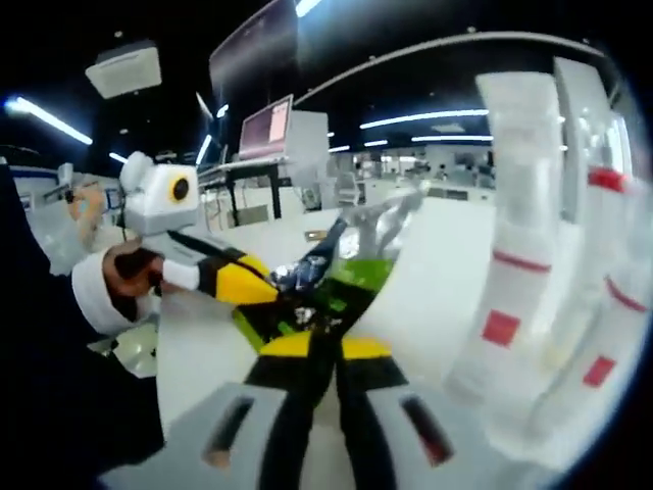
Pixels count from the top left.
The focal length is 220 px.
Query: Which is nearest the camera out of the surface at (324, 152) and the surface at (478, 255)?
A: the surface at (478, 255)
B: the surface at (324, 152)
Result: A
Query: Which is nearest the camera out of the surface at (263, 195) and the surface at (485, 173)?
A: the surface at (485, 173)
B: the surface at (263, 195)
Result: B
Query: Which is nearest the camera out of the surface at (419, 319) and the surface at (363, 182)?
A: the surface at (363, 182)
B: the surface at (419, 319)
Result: B
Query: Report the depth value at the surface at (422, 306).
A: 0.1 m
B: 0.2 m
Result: B
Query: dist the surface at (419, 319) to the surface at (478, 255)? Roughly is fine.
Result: 0.2 m
